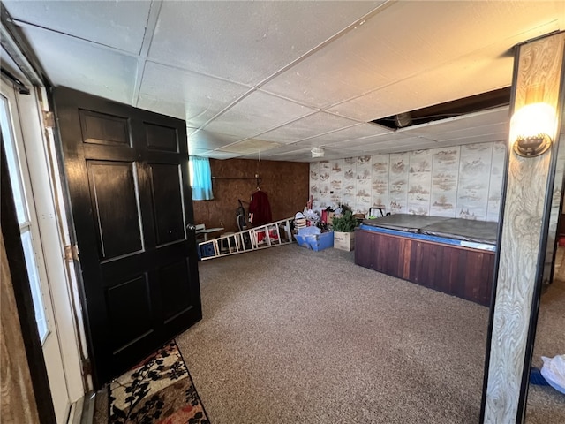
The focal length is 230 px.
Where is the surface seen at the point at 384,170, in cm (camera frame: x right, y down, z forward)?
(214, -88, 487)

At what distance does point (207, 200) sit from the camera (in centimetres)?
503

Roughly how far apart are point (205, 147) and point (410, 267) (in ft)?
11.5

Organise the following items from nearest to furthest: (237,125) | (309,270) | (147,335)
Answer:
(147,335), (237,125), (309,270)

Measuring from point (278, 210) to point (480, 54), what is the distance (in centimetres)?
517

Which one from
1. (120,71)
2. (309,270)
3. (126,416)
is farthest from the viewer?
(309,270)

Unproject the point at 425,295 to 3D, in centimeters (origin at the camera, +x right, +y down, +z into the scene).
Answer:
(180, 105, 292)

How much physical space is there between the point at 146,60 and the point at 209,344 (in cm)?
218

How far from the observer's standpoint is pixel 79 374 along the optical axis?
5.23ft

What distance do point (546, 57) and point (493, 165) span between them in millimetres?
3341

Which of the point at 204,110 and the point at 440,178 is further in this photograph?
the point at 440,178

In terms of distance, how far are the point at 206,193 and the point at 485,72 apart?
4.52 metres

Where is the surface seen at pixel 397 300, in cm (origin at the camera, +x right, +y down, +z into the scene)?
(139, 107, 280)

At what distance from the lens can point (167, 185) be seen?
2008mm

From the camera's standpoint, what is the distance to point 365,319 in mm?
2436

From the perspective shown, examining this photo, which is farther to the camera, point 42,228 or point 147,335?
point 147,335

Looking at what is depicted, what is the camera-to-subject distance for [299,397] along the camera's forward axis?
1.58 m

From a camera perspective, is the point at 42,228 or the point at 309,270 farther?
the point at 309,270

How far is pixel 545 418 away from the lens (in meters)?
1.41

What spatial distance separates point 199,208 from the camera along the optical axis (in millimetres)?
4934

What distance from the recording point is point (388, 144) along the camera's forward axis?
141 inches

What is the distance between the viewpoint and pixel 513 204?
3.53ft

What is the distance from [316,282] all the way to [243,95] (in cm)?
263
